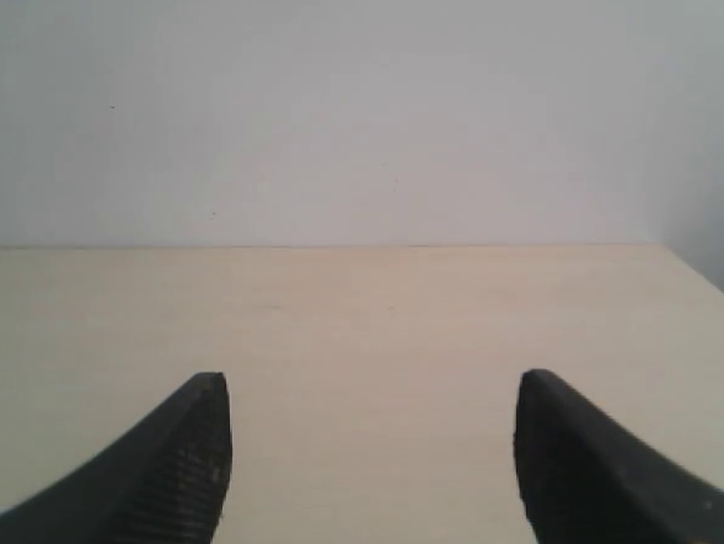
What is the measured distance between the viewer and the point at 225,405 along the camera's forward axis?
116 millimetres

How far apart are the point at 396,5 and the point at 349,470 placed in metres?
0.429

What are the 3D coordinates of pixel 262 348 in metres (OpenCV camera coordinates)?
(-0.086, 0.067, 0.530)

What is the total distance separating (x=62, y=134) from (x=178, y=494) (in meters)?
0.645

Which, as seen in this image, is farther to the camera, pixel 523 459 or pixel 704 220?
pixel 704 220

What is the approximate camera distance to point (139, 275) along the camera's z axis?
65.2cm

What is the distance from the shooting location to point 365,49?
60.1 cm

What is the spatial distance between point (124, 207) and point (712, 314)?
0.620 m

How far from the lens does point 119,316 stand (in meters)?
0.576

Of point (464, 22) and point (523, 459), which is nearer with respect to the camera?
point (523, 459)

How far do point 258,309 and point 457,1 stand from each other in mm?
355

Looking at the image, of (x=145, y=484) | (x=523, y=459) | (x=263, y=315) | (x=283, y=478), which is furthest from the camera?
(x=263, y=315)

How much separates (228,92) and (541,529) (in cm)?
58.7

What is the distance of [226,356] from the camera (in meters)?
0.521

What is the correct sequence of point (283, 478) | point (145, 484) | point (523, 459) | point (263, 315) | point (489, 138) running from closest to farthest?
point (145, 484) → point (523, 459) → point (283, 478) → point (263, 315) → point (489, 138)

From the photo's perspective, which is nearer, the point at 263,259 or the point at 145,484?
the point at 145,484

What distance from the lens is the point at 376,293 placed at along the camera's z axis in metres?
0.615

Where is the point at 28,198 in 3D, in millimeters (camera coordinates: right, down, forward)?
(-369, -81, 678)

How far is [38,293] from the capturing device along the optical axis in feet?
2.016

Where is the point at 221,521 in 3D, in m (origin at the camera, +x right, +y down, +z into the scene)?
(-0.084, 0.148, 0.372)

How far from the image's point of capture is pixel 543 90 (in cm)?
62.3

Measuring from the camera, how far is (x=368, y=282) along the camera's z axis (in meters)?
0.637

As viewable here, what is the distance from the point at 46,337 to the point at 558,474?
542mm
